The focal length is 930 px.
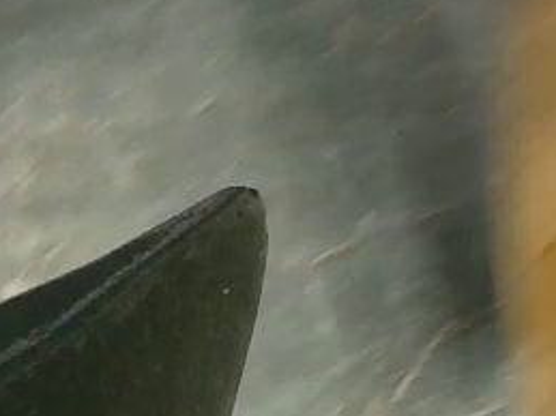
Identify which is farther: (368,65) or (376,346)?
(376,346)

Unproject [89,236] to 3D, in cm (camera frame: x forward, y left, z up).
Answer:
(26.1, 4.6, -0.6)

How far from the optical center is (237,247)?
14.3cm

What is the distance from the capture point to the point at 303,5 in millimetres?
277

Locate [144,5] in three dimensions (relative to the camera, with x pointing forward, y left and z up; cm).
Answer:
(25.4, 3.3, 5.3)

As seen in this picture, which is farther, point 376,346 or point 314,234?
point 376,346

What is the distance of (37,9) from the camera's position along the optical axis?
9.50 inches

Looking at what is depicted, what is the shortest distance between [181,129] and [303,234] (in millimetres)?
52

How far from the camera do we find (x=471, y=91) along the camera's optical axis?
0.317 m

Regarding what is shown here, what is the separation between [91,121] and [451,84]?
0.392 ft

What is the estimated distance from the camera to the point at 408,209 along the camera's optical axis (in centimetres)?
31.3

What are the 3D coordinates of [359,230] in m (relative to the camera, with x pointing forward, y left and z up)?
(0.305, -0.026, -0.007)

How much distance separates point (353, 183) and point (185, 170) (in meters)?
0.056

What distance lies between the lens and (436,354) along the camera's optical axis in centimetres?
33.3

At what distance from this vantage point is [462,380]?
0.343 meters

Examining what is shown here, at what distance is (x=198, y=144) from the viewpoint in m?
0.270

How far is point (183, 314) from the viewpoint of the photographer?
125 millimetres

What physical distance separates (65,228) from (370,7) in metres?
0.107

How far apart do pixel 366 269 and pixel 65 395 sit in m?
0.216

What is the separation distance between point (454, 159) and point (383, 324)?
0.197 ft
